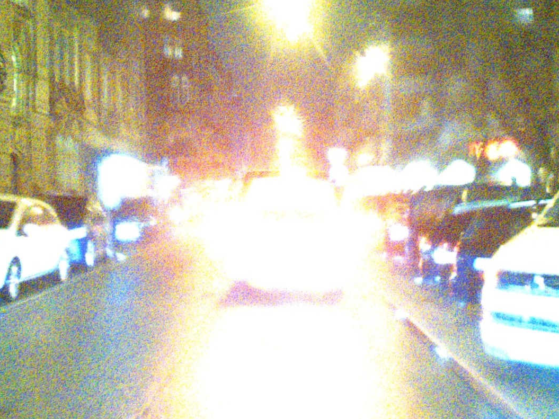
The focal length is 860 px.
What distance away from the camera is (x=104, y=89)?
123 ft

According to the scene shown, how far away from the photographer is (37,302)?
12443mm

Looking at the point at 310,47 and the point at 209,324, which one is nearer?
the point at 209,324

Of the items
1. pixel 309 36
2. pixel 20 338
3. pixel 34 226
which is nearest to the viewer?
pixel 20 338

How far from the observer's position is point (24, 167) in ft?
89.3

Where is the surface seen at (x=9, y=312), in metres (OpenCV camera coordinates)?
(-3.63, 1.31, 11.62)

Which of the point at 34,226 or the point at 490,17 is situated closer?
the point at 34,226

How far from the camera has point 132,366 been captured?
7850mm

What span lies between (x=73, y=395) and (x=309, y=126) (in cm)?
3113

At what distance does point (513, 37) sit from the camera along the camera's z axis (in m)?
30.7

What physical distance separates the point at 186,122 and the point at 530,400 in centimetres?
6721

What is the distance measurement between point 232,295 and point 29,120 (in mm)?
16458

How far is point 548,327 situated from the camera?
274 inches

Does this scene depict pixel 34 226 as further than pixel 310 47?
No

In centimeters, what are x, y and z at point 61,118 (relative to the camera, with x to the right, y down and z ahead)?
(-762, -304, 3015)

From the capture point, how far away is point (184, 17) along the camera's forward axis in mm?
72772

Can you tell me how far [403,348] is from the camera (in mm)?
8968

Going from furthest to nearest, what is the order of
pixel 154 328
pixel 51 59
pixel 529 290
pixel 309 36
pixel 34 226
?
pixel 309 36 → pixel 51 59 → pixel 34 226 → pixel 154 328 → pixel 529 290

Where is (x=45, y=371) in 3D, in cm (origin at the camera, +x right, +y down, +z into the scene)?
(-206, 136, 759)

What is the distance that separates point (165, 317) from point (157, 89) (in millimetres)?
61718

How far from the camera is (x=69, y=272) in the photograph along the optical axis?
48.9 ft

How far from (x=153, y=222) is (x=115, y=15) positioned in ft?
54.4

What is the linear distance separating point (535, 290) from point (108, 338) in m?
4.80
